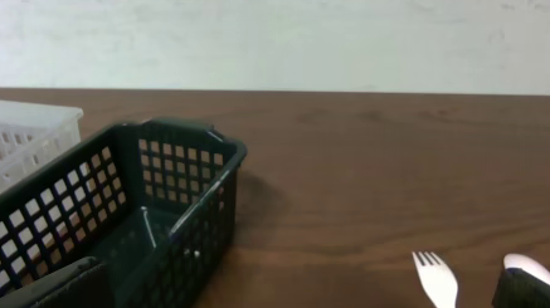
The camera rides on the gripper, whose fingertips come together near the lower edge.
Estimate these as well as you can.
How far apart sideways are the gripper tips and the white fork at pixel (438,282), and in what direction (millimetres)? Digits only. Use signs: + is right.

103

how far in front of the tool tip is the white fork at pixel (438,282), along the approach
Give it in millimetres. Digits only.

164

